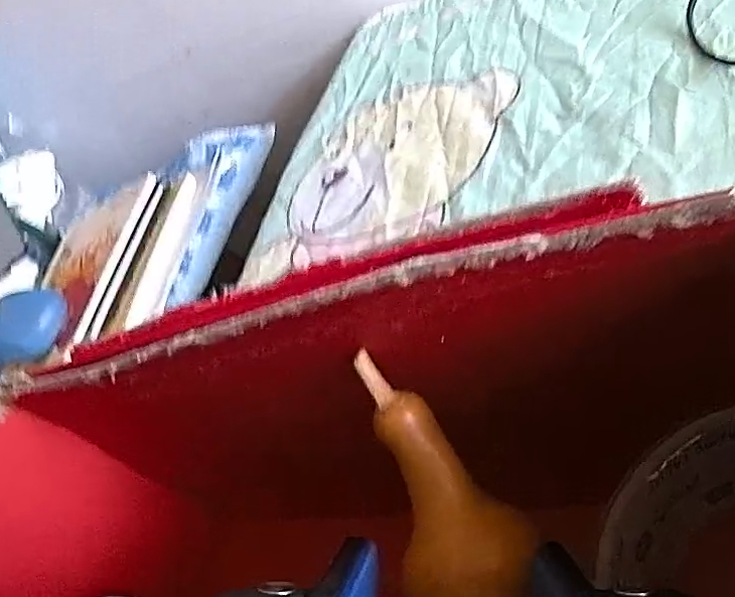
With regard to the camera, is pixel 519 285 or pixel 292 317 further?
pixel 292 317

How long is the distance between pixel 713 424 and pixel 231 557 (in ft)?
0.744

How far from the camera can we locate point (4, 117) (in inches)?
29.88

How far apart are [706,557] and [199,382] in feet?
0.513

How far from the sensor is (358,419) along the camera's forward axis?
213mm

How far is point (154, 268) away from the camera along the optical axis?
54.2 centimetres

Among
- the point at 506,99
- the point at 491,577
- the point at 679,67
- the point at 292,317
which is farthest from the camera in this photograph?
the point at 506,99

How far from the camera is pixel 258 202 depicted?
0.644 meters

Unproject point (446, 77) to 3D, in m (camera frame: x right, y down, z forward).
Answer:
(0.047, -0.138, 0.452)

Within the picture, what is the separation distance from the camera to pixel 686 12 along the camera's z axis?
0.348 meters

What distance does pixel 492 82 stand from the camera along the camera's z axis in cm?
41.9

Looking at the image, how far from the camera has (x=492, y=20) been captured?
1.521 feet

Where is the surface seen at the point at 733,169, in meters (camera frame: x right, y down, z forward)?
(0.147, -0.056, 0.278)

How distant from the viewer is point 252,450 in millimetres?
250

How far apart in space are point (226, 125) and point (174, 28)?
0.386ft

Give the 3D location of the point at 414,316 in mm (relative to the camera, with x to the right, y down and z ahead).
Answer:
(10, 4, 162)

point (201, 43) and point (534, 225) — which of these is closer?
point (534, 225)

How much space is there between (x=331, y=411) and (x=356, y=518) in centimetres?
9.4

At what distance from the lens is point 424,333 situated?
168mm

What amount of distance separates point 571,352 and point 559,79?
0.263m

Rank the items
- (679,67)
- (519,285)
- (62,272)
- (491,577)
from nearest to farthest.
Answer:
(491,577), (519,285), (679,67), (62,272)

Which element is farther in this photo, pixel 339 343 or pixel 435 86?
pixel 435 86

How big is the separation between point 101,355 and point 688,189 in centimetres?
23.1
